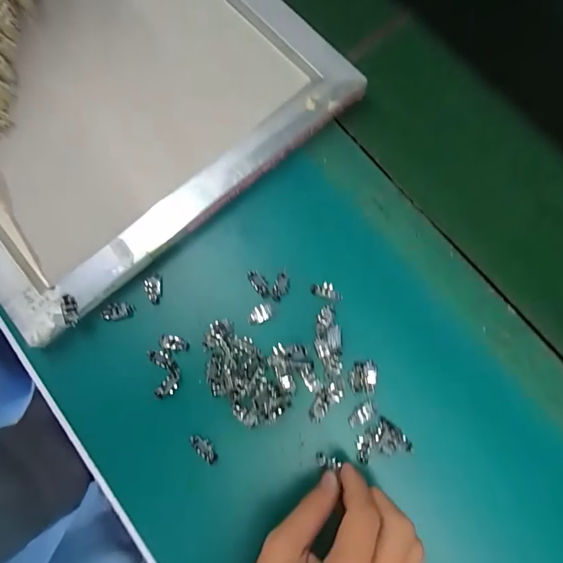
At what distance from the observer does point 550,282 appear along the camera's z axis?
431 millimetres

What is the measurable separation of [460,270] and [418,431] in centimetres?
14.9

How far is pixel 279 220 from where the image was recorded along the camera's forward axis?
0.39 meters

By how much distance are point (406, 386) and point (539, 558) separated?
155 millimetres

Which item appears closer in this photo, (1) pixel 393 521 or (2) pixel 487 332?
(1) pixel 393 521

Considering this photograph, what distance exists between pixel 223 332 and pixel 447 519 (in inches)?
9.75

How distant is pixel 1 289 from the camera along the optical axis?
309 millimetres

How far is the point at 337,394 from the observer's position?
0.991 feet

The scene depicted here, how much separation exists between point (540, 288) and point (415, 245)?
0.667 ft

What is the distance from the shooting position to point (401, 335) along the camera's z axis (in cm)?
35.7

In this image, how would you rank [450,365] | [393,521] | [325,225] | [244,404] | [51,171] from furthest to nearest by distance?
[51,171], [325,225], [450,365], [244,404], [393,521]

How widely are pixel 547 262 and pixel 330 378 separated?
11.81 inches

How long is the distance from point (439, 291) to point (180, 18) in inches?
18.71

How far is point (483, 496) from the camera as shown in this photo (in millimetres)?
316

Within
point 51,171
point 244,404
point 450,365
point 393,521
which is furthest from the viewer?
point 51,171

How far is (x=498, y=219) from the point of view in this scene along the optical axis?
1.329 feet

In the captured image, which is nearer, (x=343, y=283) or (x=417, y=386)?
(x=417, y=386)

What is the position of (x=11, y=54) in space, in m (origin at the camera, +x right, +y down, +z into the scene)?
(-0.262, -0.220, 0.365)

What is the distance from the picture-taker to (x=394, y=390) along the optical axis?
34.8 centimetres

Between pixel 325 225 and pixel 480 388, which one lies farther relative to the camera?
pixel 325 225

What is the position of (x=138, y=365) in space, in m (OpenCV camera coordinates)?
(-0.150, 0.088, 0.396)

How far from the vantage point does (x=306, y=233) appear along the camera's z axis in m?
0.39

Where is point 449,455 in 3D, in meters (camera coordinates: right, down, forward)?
(0.147, 0.152, 0.330)
